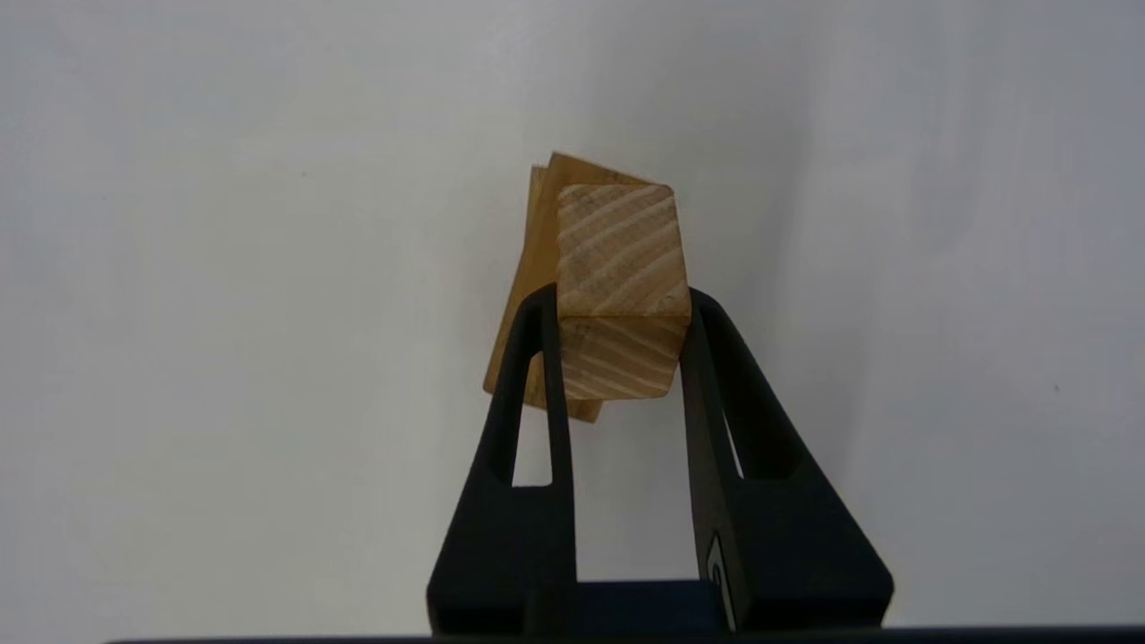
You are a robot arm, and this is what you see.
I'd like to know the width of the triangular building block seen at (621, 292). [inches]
Around 1.0 inches, I'd say.
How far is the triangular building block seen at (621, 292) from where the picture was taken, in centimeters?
That's 11.0 centimeters.
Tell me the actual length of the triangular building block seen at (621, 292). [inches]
My estimate is 1.9 inches.
